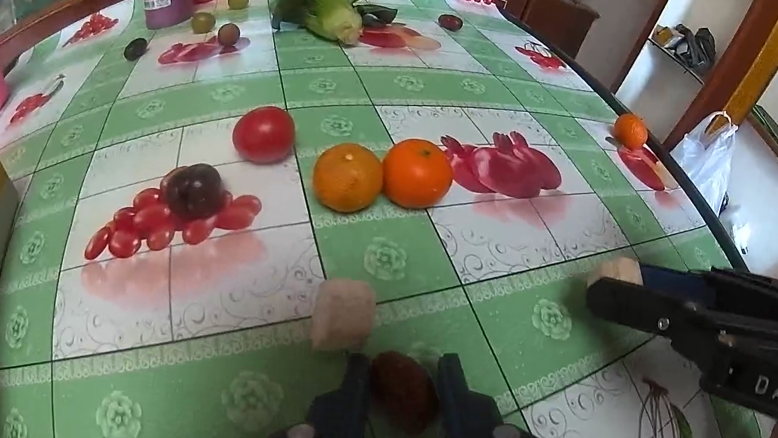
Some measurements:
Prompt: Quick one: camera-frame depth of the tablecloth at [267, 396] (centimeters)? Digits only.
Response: 11.7

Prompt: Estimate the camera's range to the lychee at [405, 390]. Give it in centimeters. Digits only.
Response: 11.0

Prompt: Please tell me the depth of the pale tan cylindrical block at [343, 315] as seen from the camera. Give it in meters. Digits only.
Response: 0.121

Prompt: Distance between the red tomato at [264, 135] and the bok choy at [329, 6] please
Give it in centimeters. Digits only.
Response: 19.1

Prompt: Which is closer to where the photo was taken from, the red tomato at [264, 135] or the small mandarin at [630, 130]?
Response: red tomato

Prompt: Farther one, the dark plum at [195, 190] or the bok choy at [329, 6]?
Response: bok choy

